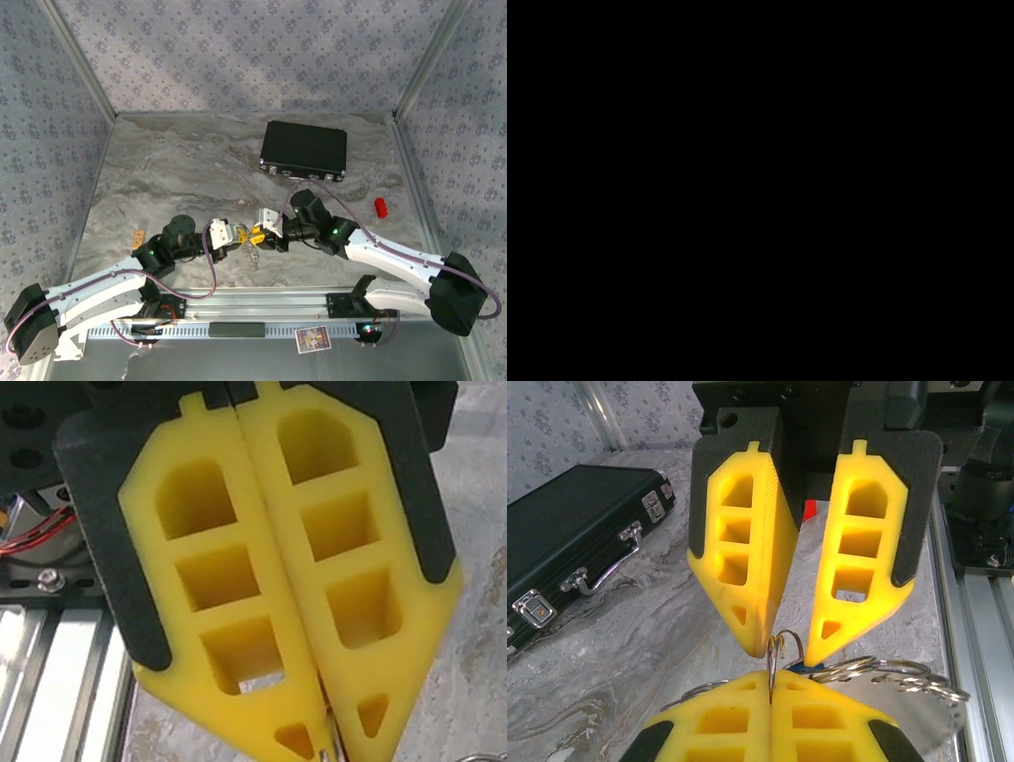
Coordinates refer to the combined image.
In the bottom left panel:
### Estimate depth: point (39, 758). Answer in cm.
Approximately 29.1cm.

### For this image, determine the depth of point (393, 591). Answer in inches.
Approximately 3.6in.

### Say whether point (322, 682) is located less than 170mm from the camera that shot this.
Yes.

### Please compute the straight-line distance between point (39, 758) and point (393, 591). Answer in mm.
Approximately 246mm.

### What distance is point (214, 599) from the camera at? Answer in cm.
Approximately 9.9cm.

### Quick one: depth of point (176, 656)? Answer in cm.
Approximately 9.0cm.

